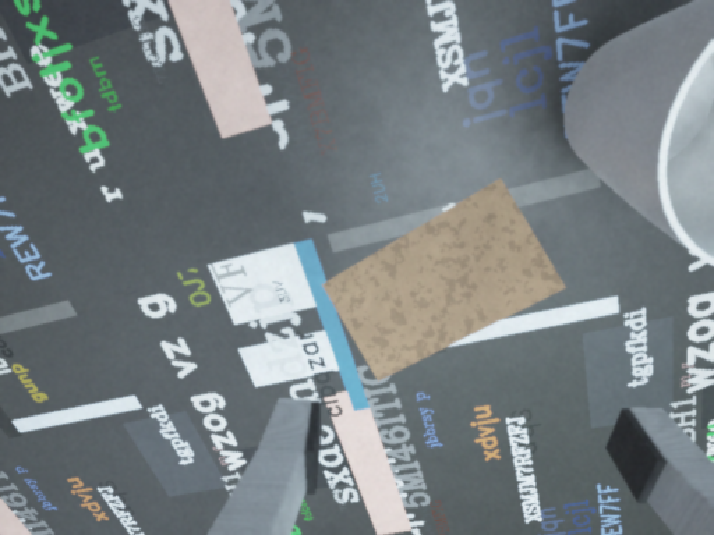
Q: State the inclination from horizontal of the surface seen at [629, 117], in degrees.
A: 85
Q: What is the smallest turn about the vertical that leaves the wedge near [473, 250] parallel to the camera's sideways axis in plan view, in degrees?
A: 34
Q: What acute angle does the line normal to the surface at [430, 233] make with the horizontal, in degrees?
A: 70
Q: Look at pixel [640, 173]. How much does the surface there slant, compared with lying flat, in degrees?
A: 86
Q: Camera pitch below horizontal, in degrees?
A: 66
